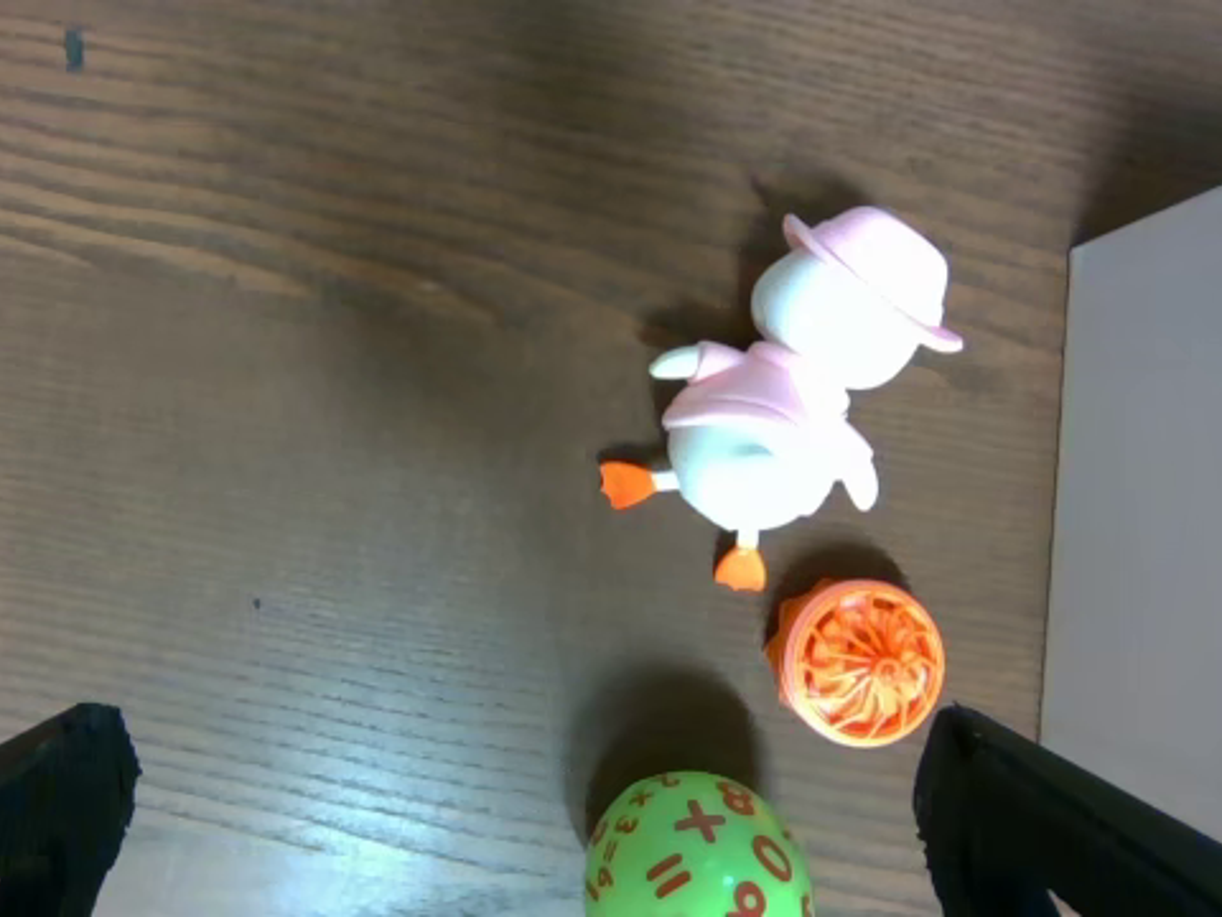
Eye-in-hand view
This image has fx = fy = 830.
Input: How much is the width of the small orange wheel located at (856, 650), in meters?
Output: 0.053
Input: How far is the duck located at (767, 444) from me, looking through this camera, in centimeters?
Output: 23.4
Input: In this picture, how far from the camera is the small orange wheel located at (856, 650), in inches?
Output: 10.1
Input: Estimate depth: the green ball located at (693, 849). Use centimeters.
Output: 22.0
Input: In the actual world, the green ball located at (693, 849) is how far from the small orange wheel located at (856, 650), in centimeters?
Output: 8.3
